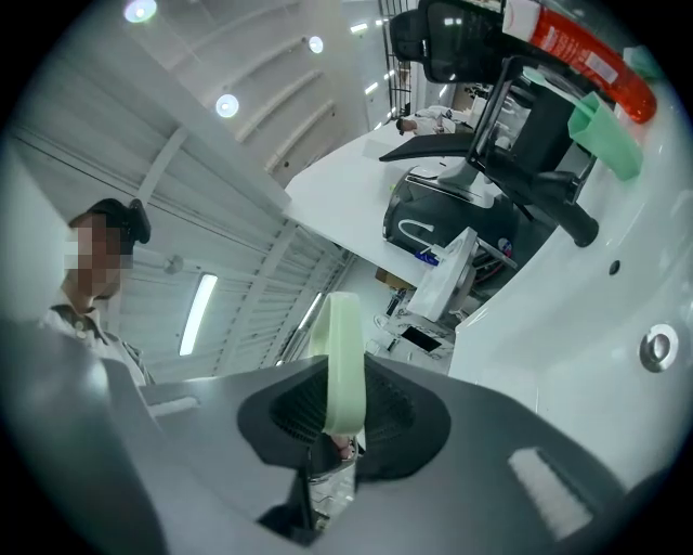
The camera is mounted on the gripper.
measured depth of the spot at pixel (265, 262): 245 cm
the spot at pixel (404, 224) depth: 129 cm
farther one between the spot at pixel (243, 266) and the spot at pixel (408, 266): the spot at pixel (243, 266)
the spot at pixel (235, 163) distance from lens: 112 cm
